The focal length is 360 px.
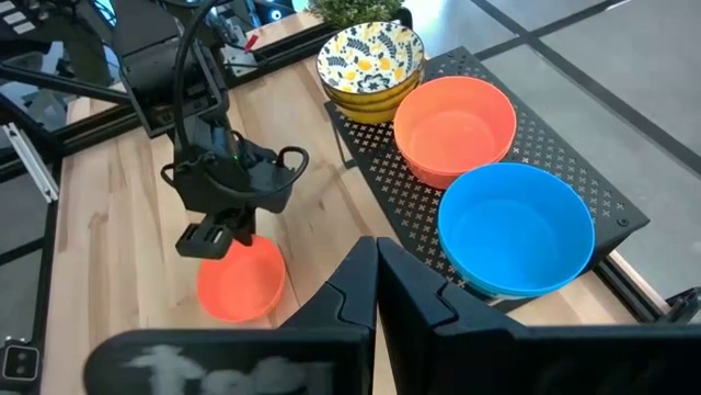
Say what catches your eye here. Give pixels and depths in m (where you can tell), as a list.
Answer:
- black mesh rack [572,156]
- orange-red bowl [455,125]: 0.402 m
- bright blue bowl [515,225]: 0.328 m

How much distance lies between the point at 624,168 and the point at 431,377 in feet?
5.937

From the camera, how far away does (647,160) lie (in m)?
1.468

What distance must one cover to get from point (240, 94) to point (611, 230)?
2.200 ft

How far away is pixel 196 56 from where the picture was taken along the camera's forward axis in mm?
319

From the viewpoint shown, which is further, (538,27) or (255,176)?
(538,27)

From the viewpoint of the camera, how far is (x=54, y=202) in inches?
25.94

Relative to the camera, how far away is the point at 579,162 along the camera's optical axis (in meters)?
0.375

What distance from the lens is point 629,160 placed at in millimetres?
1480

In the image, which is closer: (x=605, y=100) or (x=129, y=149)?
(x=129, y=149)

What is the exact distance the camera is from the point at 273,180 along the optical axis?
1.319ft

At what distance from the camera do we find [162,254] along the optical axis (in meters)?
0.560

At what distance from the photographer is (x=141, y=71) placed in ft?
1.021

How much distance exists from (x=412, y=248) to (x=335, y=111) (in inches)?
8.69

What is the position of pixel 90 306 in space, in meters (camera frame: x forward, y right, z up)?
(0.529, -0.387, -0.165)

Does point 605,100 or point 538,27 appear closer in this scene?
point 605,100

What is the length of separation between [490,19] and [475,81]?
7.032 feet

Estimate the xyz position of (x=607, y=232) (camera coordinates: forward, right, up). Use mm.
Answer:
(331, 243, -34)
